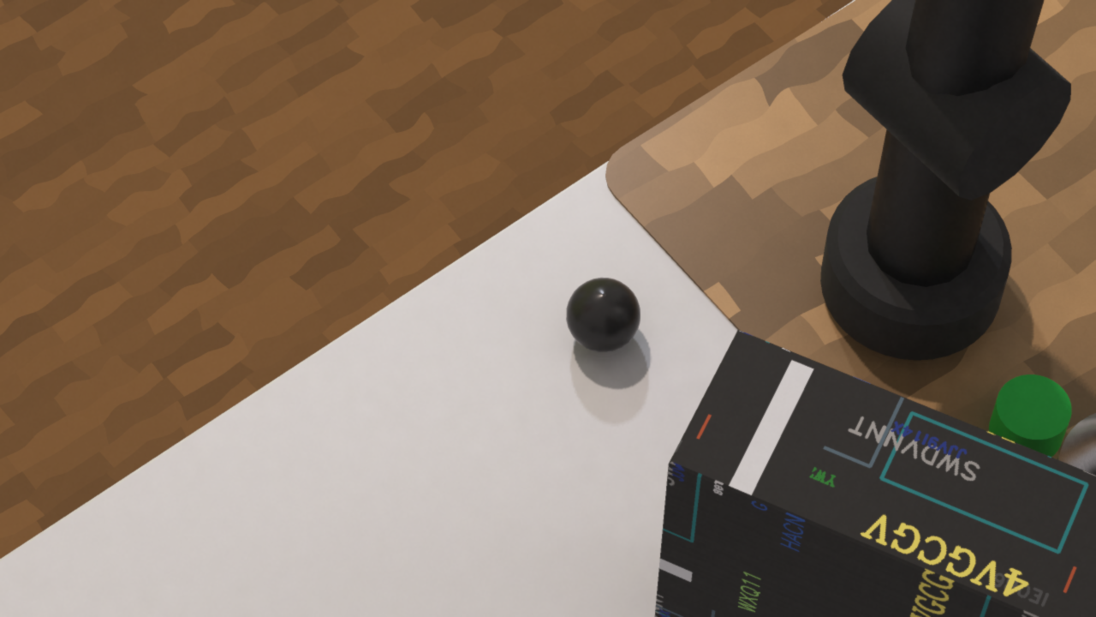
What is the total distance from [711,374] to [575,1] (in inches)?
42.05

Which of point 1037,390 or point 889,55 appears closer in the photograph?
point 889,55

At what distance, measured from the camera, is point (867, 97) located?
3.039 feet

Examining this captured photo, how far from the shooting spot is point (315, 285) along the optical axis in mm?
1915

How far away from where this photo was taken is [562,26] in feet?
6.704

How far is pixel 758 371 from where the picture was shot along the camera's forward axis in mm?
838

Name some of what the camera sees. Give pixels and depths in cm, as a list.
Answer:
- ball (603, 314): 100.8 cm

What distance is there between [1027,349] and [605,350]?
17.1 cm

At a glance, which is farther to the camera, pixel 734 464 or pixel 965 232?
pixel 965 232

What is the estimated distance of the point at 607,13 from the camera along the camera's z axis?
6.728ft

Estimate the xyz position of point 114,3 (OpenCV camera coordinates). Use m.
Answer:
(-0.349, -0.245, 2.055)

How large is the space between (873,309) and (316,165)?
102.3 cm

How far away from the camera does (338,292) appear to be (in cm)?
191.2

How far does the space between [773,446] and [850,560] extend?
44 millimetres

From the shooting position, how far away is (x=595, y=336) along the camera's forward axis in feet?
3.317

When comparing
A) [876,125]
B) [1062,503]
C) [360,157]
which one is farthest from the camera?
[360,157]

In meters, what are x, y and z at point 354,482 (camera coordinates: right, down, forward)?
(-0.076, 0.068, 1.000)

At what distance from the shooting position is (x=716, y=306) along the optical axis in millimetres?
1042
